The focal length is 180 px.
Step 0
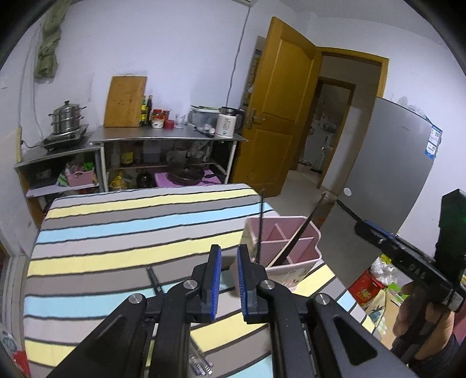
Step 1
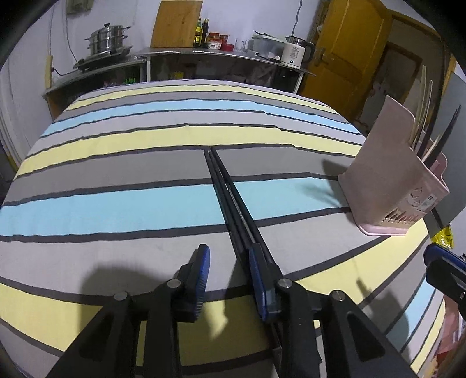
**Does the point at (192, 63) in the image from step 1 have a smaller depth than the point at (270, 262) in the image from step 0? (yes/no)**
No

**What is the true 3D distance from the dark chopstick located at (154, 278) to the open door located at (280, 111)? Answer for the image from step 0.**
67.4 inches

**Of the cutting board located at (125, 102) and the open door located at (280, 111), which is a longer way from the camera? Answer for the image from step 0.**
The open door

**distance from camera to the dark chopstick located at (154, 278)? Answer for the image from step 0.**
12.3 inches

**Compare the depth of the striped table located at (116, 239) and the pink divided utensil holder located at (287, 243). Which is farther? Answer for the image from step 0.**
The striped table

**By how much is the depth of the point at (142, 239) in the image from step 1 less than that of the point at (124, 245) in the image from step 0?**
9.2 inches

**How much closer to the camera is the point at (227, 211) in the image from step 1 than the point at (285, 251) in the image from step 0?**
6.1 inches

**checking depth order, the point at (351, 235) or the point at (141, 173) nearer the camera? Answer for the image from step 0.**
The point at (351, 235)

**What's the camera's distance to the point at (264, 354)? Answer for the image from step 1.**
3.4 inches

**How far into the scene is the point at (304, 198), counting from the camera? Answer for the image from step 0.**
97.1 inches

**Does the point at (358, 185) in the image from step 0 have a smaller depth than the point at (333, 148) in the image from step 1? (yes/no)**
No

